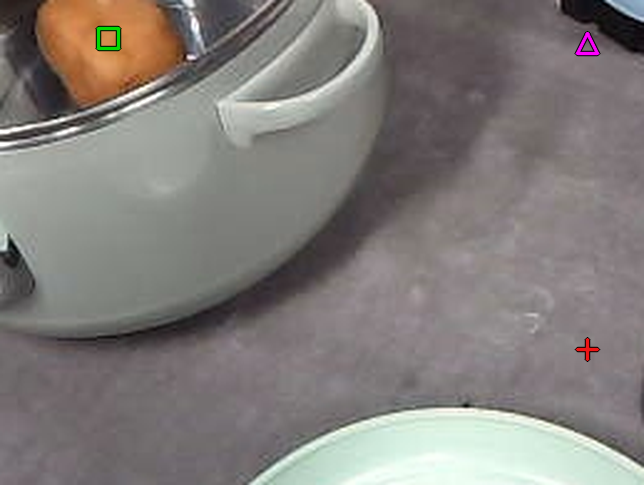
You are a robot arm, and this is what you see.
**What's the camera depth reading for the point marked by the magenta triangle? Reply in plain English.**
Approximately 0.555 meters.

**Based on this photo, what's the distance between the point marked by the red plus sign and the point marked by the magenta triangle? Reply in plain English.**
~0.175 meters

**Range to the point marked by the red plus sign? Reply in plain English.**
Approximately 0.451 meters.

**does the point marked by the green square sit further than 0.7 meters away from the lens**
No.

